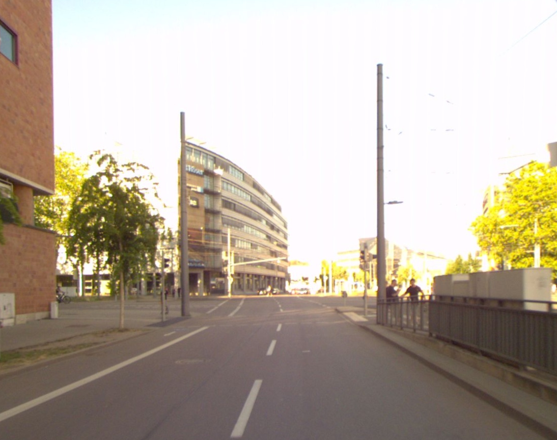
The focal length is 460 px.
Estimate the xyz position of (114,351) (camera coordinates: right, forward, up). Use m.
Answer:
(-4.73, 13.19, -3.84)

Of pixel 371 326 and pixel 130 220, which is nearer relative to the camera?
pixel 371 326

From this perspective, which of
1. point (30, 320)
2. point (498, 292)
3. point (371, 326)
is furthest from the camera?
point (30, 320)

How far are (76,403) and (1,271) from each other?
15.5 meters

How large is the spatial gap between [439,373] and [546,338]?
2593 mm

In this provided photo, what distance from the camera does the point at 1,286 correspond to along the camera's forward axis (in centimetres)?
1963

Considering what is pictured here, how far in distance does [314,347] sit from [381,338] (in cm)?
195

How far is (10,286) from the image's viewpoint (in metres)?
20.3

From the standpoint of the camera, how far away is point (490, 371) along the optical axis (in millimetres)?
6602

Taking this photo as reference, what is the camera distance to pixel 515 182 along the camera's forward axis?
76.1m

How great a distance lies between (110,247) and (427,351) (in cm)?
1288

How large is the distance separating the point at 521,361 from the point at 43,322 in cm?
2187

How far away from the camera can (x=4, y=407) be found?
6841mm

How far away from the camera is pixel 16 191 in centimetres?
2175

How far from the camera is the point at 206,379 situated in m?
8.40

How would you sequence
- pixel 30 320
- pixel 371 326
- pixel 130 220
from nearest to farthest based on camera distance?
pixel 371 326 < pixel 130 220 < pixel 30 320

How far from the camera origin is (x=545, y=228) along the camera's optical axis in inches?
2587

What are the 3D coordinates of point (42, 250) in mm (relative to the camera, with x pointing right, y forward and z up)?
(-11557, 23286, -1622)

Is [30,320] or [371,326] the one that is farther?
[30,320]

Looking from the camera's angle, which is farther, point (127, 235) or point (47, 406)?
point (127, 235)

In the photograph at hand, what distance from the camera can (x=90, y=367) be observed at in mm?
10317

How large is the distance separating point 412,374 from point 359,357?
2.28m

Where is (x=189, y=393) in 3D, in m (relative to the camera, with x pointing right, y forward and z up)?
(-1.44, 7.29, -2.85)
